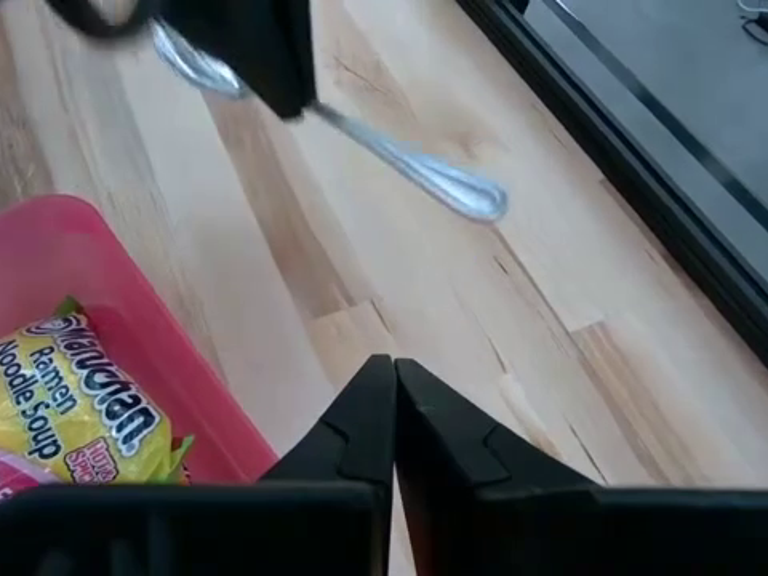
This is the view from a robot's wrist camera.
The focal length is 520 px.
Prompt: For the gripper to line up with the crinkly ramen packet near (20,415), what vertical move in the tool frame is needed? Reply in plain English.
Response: Moving 4.1 cm down aligns it.

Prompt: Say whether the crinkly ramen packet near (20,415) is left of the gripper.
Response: yes

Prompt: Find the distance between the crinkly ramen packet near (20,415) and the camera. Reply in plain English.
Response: The crinkly ramen packet near (20,415) sits about 16.7 cm away.

